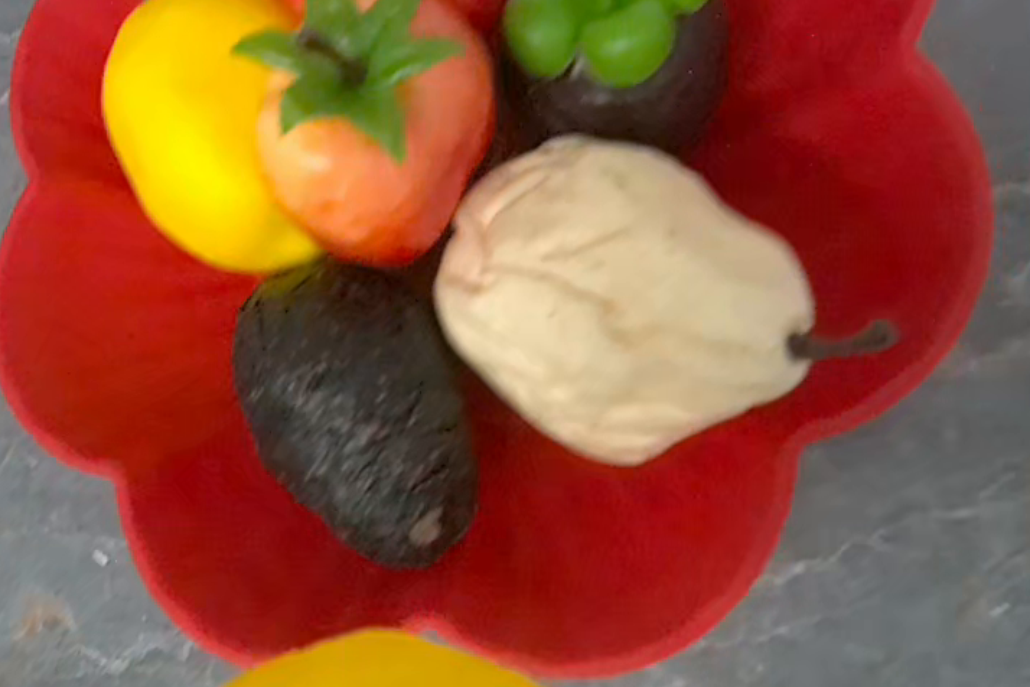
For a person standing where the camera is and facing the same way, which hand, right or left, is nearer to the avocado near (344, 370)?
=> Left.
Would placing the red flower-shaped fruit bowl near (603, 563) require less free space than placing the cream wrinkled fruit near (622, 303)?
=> No.
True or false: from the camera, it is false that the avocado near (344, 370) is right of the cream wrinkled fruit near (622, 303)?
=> True.
